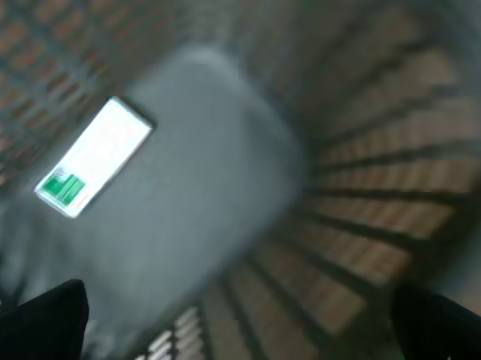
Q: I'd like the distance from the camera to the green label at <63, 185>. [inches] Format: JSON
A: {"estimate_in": 14.0}
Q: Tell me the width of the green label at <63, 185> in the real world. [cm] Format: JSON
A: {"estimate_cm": 3.4}
